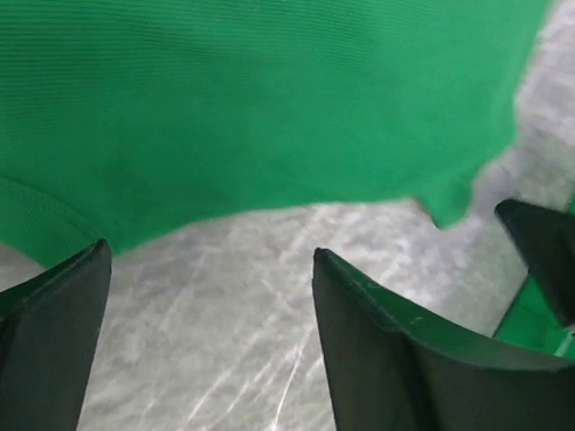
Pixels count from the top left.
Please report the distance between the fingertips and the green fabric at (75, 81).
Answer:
7.5 cm
